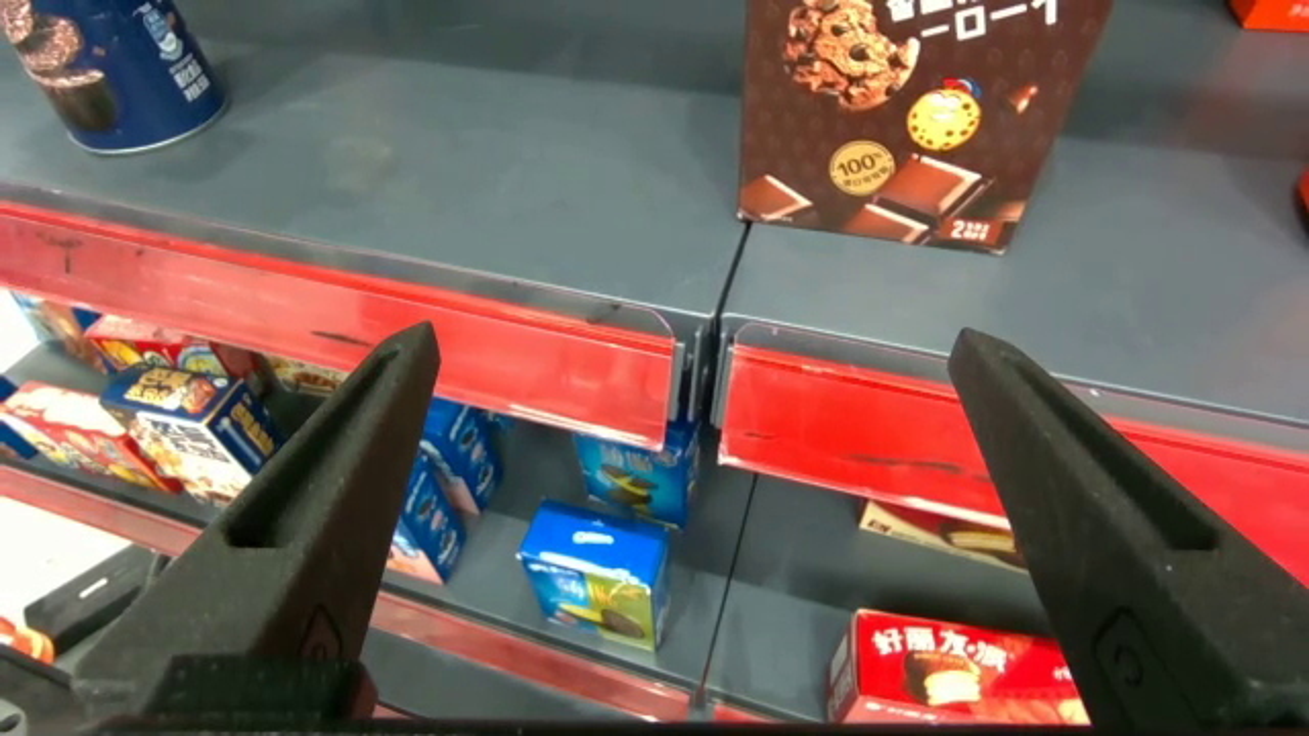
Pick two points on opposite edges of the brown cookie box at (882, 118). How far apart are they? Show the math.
Physical span ≈ 9.2 cm
Edge pixels: (745, 112), (1059, 127)
Span in pixels = sqrt((1059 - 745)^2 + (127 - 112)^2) = 314 px
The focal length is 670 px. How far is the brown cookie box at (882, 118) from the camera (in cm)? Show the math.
Distance from the camera = focal length * physical span / span in pixels = 670 * 9.2 / 314 = 19.6 cm
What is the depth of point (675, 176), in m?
0.267
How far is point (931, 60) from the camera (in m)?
0.189
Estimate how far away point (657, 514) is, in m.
0.553
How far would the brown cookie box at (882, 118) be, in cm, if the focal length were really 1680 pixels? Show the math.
Distance from the camera = focal length * physical span / span in pixels = 1680 * 9.2 / 314 = 49.2 cm
